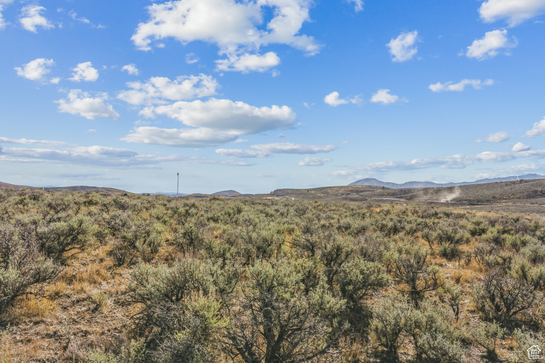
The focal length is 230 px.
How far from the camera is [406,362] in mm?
4102

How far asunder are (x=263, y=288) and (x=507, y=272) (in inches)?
311

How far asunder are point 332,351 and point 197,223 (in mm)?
7949

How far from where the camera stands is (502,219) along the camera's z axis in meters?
18.4

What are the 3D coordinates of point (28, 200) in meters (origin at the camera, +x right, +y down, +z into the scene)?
(-16.16, 1.27, 15.12)

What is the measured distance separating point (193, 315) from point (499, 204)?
67.1 meters

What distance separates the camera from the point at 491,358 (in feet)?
14.0

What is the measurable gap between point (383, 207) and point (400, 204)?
15.9 m

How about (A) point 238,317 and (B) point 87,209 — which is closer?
(A) point 238,317

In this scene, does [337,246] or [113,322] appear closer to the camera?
[113,322]

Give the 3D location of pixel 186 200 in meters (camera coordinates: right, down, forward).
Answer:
(-9.21, 2.07, 24.64)

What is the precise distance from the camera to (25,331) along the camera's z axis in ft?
13.9

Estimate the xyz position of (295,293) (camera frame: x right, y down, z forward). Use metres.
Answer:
(0.45, 2.24, 4.55)

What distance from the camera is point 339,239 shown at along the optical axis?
745 centimetres

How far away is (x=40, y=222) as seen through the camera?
24.4 ft

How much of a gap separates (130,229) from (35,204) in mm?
11052

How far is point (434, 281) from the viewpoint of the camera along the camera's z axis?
23.0 ft

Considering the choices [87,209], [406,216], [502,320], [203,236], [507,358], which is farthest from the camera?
[406,216]

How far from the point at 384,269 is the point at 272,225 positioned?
6.14 meters

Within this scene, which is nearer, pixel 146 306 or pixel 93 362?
pixel 93 362

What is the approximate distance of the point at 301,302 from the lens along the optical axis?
3928mm

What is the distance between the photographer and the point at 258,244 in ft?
25.8

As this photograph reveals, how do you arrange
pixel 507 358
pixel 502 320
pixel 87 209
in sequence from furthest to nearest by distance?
pixel 87 209 → pixel 502 320 → pixel 507 358
